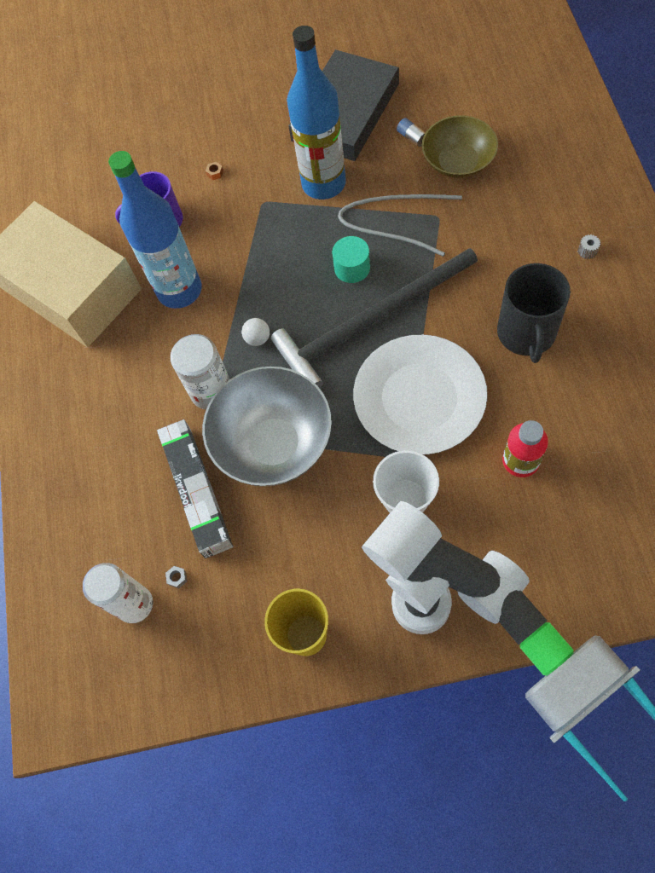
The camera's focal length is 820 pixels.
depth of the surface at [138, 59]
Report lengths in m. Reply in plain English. The distance between the camera and the surface at [138, 59] comes out to 1.55 m.
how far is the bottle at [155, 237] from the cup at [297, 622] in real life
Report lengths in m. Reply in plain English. Between the cup at [297, 622] and the bottle at [155, 237], the distance is 0.57 m.
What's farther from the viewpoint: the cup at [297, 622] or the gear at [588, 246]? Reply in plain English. Comparing how far the cup at [297, 622] and the gear at [588, 246] are from the camera, the farther is the gear.
